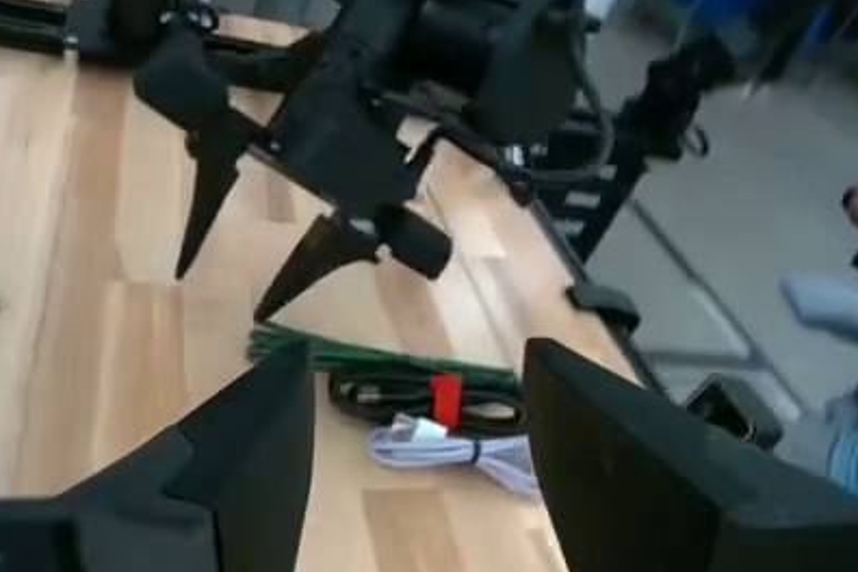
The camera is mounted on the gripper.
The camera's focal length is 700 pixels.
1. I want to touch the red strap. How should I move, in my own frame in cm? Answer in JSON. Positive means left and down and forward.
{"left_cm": -3.8, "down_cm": 15.5, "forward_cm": 25.8}
